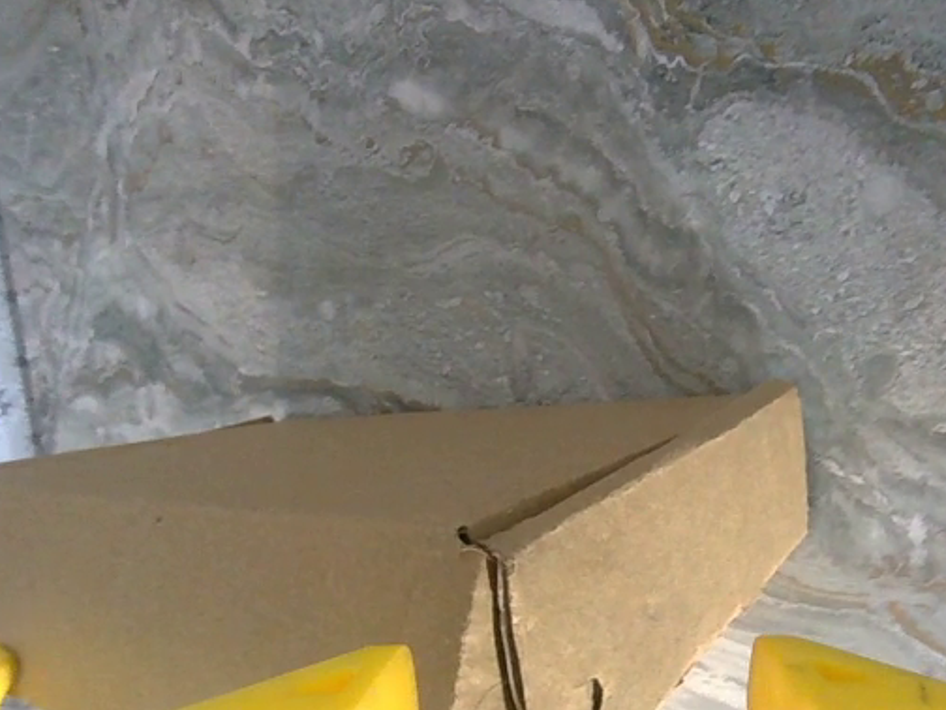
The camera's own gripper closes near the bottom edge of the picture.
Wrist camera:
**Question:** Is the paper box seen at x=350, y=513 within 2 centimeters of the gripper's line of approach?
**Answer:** no

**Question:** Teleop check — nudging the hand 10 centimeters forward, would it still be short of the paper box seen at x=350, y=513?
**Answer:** no

